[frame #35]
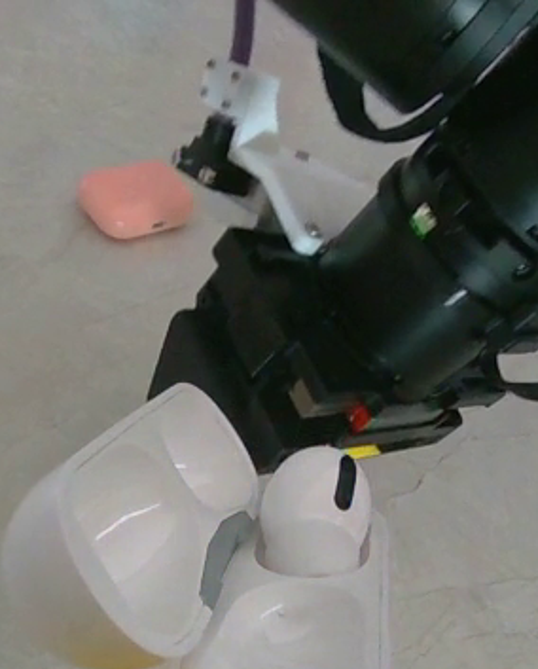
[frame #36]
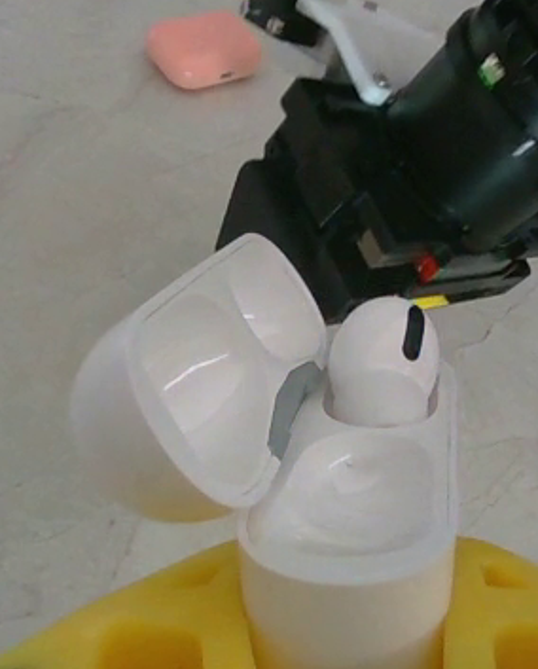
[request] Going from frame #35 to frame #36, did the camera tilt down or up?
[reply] down
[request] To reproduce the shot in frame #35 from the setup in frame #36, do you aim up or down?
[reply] up
